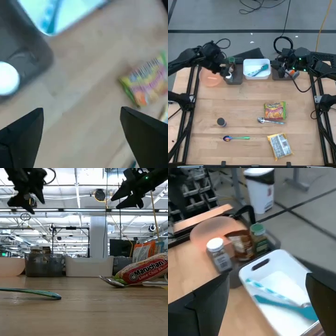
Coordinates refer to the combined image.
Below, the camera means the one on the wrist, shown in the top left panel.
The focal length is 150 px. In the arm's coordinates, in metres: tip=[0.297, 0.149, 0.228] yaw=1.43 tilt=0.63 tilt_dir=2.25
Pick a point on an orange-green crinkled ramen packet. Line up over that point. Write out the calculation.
Orange-green crinkled ramen packet: pixel (148, 84)
Spot straight below the gripper: (22, 104)
Gap right in the image ≈ 0.328 m
Gap up in the image ≈ 0.053 m
Image right, in the arm's axes = (cos(yaw), sin(yaw)) = (cos(1.43), sin(1.43)) = (0.140, 0.990)
Image up, in the arm's axes = (-sin(yaw), cos(yaw)) = (-0.990, 0.140)
Move = gap right · image right + gap up · image up = 0.328 · (0.140, 0.990) + 0.053 · (-0.990, 0.140) = (-0.007, 0.332) m
New position = tip + move = (0.297, 0.149) + (-0.007, 0.332) = (0.290, 0.481) m
Distance to move = √((-0.007)² + 0.332²) = 0.332 m
Lined up before the move (within 0.02 m)? 0.332 ≥ 0.02, so no
